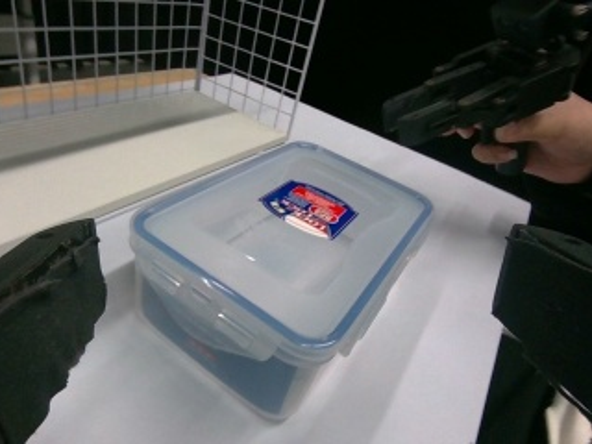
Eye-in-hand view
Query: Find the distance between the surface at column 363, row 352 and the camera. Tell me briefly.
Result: Approximately 25.7cm.
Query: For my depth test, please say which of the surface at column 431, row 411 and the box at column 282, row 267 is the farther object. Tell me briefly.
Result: Looks like the surface at column 431, row 411.
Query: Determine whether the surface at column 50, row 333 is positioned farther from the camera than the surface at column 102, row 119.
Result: No.
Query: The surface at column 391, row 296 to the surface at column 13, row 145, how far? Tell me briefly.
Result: Approximately 33.3cm.
